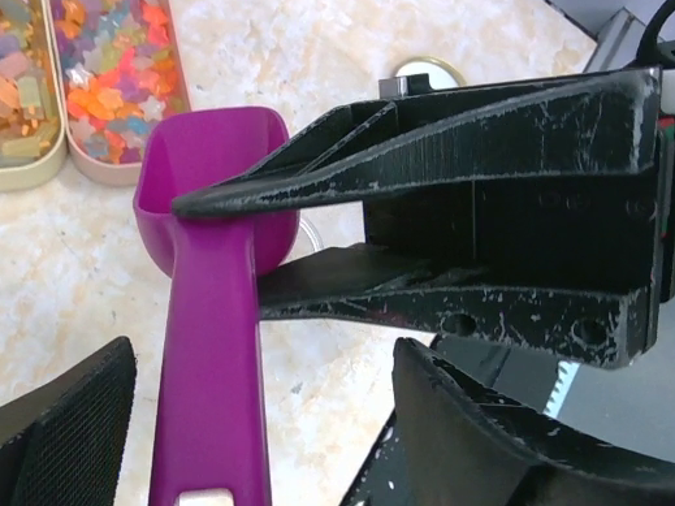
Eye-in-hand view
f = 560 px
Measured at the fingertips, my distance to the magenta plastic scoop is 11.6 centimetres.
